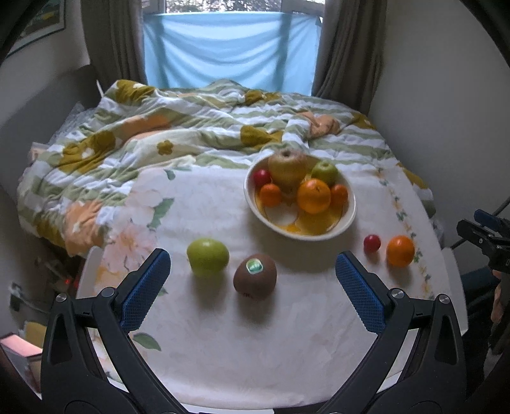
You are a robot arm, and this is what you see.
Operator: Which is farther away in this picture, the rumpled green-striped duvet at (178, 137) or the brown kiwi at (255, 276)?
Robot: the rumpled green-striped duvet
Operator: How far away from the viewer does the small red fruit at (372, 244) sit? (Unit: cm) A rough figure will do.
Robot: 27 centimetres
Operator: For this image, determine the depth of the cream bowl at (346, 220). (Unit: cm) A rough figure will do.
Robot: 29 centimetres
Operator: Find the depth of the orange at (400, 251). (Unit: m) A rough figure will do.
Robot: 0.24 metres
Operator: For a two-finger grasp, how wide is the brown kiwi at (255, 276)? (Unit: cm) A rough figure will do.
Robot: 5 centimetres
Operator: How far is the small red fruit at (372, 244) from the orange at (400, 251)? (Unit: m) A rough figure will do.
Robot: 0.05 metres
